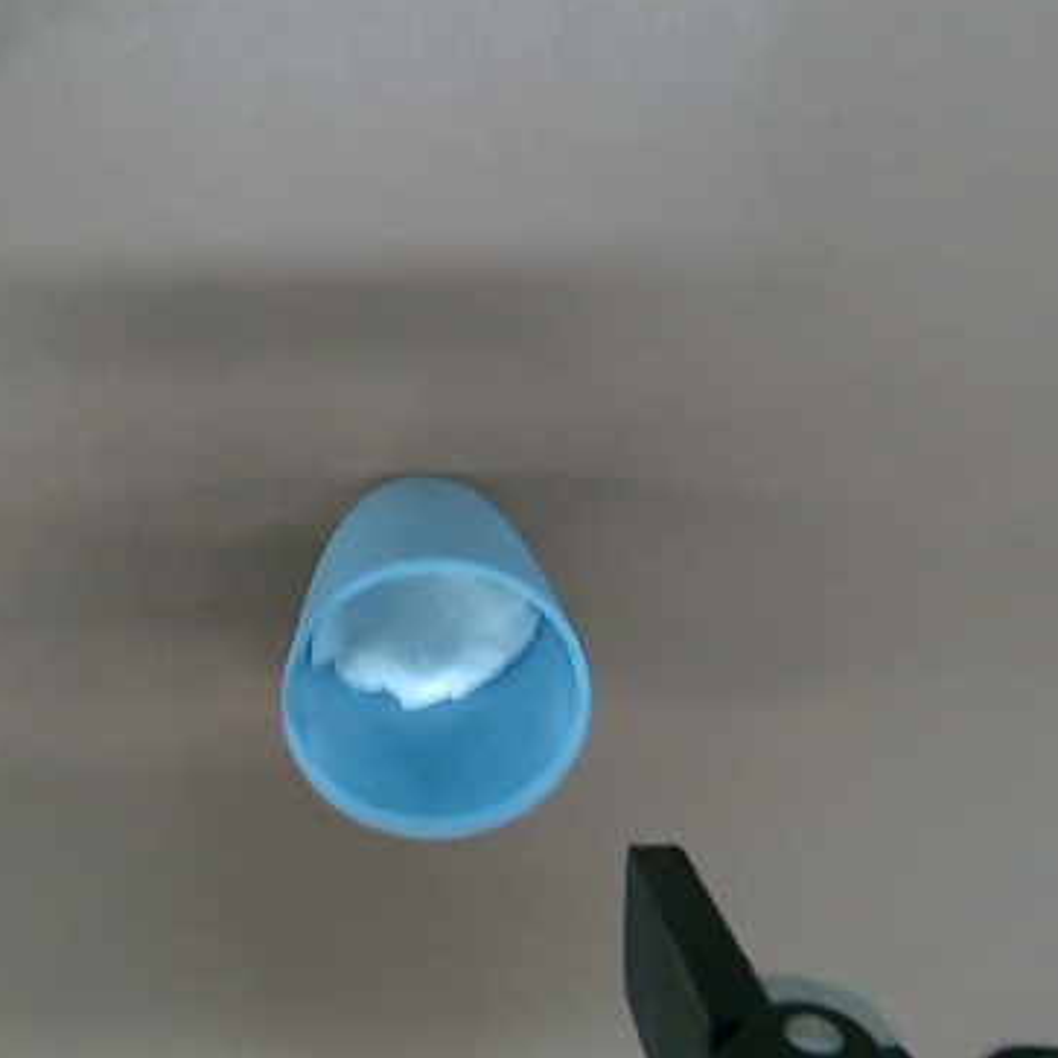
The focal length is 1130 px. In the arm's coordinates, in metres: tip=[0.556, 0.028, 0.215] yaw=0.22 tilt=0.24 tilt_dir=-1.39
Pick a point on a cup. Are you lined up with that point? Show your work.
Cup: pixel (464, 765)
Going straight down, the gripper lands at: (341, 420)
Offset right in the picture ≈ 0.036 m
Offset up in the picture ≈ -0.081 m
Picture right, in the arm's axes = (cos(yaw), sin(yaw)) = (cos(0.22), sin(0.22)) = (0.976, 0.218)
Picture up, in the arm's axes = (-sin(yaw), cos(yaw)) = (-0.218, 0.976)
Move = offset right × picture right + offset up × picture up = 0.036 × (0.976, 0.218) + (-0.081) × (-0.218, 0.976) = (0.053, -0.071) m
Target = tip + move = (0.556, 0.028) + (0.053, -0.071) = (0.609, -0.043) m
Distance to move = √(0.053² + (-0.071)²) = 0.089 m
Lined up (within 0.02 m)? 0.089 ≥ 0.02, so no
